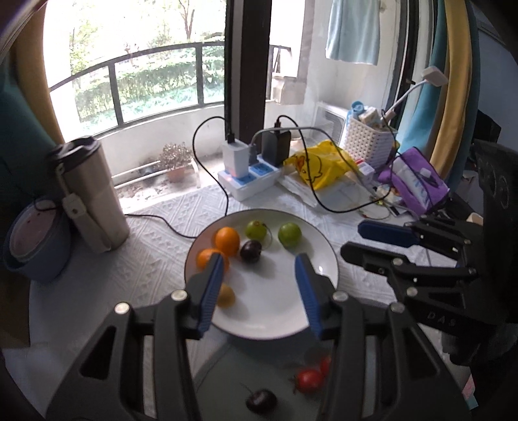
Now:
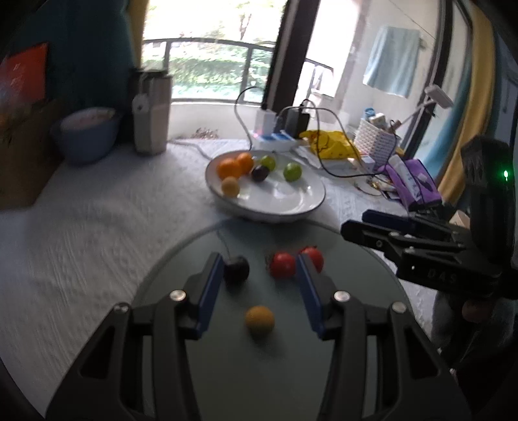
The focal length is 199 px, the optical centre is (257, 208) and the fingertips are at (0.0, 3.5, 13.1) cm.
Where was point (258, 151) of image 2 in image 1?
[239, 213]
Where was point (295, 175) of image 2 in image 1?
[295, 241]
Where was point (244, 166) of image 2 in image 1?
[229, 248]
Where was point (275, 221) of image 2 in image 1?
[290, 334]
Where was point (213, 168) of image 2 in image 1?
[192, 262]
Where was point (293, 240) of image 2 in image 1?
[314, 347]
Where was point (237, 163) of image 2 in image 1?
[219, 248]
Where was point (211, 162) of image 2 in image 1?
[187, 254]
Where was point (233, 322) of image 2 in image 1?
out of view
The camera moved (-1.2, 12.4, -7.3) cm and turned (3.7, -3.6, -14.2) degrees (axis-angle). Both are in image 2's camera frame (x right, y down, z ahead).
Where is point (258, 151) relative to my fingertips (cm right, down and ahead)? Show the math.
In image 1: (239, 213)
Lens distortion: small
With the camera's turn undone = (239, 213) rotated by (-3.7, 3.6, 14.2) degrees = (249, 223)
Disparity in y = 223 − 151 = 72 px
Pixels from centre = 223 − 208 = 15 px
Depth = (focal length × move down − pixels from centre × move ahead) ÷ disparity = (199 × 12.4 − 15 × (-7.3)) ÷ 72 = (2467.6 − (-109.5)) ÷ 72 = 2577.1 ÷ 72 = 35.8 cm
Right of the camera ≈ 0.2 cm
Down from the camera ≈ -10.7 cm
Offset = (right, down, depth) − fingertips = (0.2, -10.7, 35.8) − (0.0, 3.5, 13.1) = (0.2, -14.2, 22.7) cm
Would closing now pinch that exact spot? no
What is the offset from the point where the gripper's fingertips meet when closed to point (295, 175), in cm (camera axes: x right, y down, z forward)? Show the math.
In image 1: (295, 241)
Lens distortion: small
With the camera's turn undone = (295, 241) rotated by (-3.7, 3.6, 14.2) degrees = (297, 265)
Disparity in y = 265 − 175 = 90 px
Pixels from centre = 265 − 208 = 57 px
Depth = (focal length × move down − pixels from centre × move ahead) ÷ disparity = (199 × 12.4 − 57 × (-7.3)) ÷ 90 = (2467.6 − (-416.1)) ÷ 90 = 2883.7 ÷ 90 = 32.0 cm
Right of the camera ≈ 6.3 cm
Down from the camera ≈ -5.5 cm
Offset = (right, down, depth) − fingertips = (6.3, -5.5, 32.0) − (0.0, 3.5, 13.1) = (6.3, -9.0, 18.9) cm
Would closing now pinch that exact spot? no
